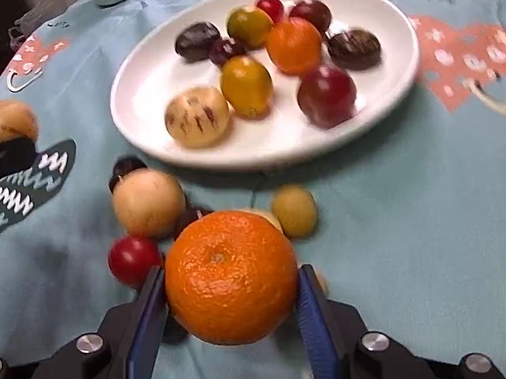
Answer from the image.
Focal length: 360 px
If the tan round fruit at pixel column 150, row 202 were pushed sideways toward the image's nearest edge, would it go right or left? Left
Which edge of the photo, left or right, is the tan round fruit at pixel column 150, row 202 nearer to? Left
